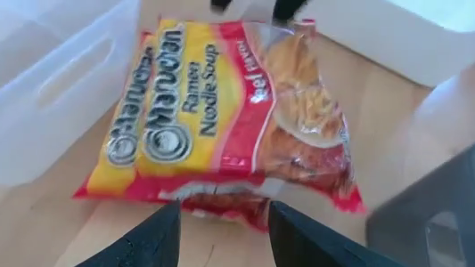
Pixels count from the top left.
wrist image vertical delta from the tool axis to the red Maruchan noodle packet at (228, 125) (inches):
0.9 up
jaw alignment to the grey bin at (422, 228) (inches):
4.5 to the right, then 1.3 down
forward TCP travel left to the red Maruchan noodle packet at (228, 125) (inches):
1.9
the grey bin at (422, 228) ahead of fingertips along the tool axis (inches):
1.6
